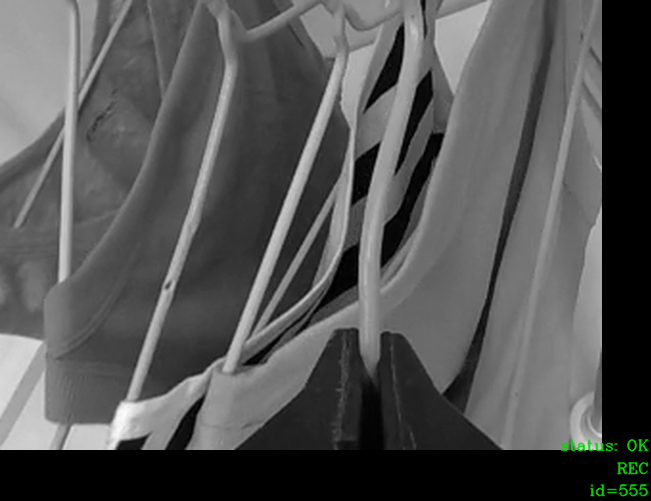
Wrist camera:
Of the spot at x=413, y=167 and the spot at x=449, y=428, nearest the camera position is the spot at x=449, y=428.
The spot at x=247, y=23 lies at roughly 15 in from the camera.
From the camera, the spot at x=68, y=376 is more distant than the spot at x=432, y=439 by 7 in.
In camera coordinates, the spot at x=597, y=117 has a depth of 27 in.
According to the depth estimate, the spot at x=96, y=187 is 17 in from the camera.
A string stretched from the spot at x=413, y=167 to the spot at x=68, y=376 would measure 6 in.
